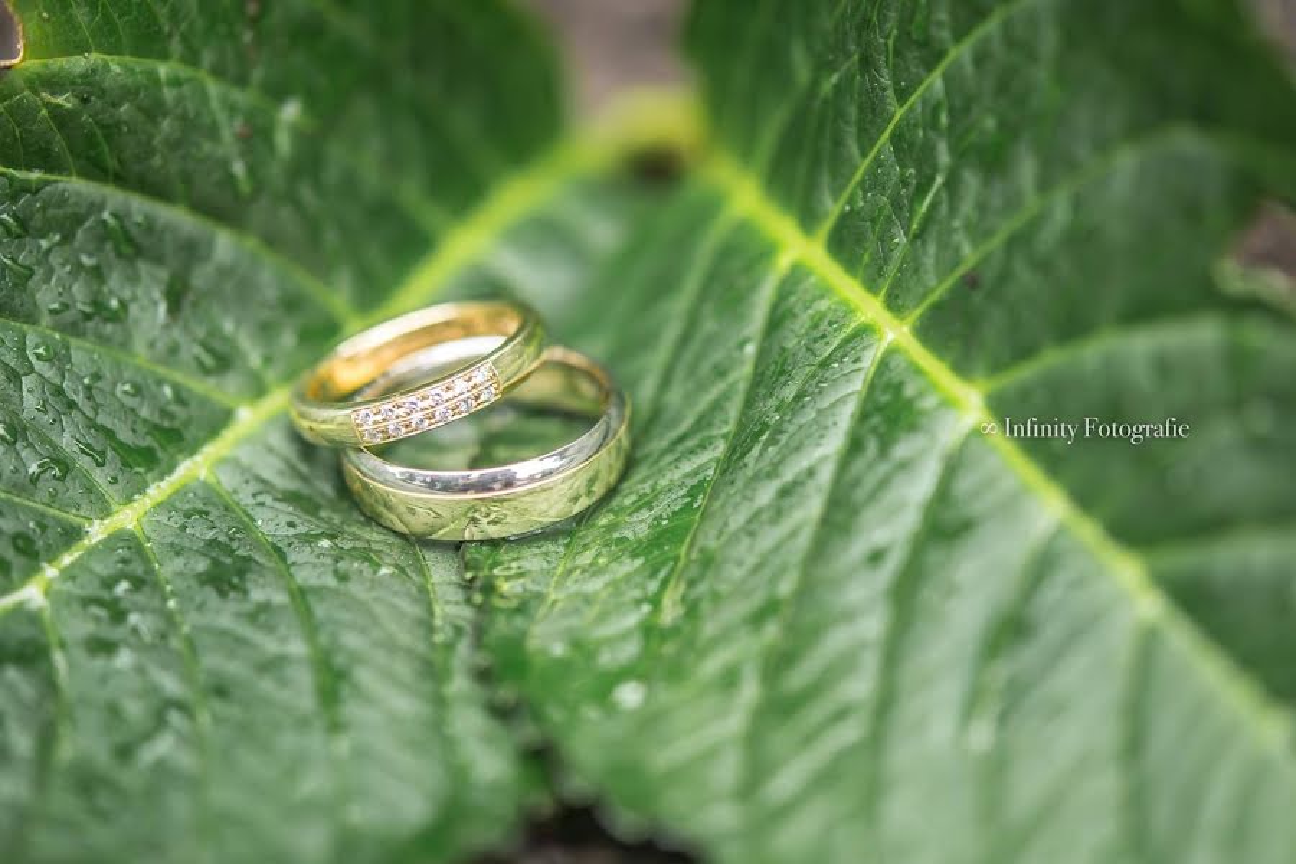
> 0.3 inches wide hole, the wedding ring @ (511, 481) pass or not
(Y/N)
N.
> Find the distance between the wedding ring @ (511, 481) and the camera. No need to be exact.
Roughly 0.14 meters from the viewpoint.
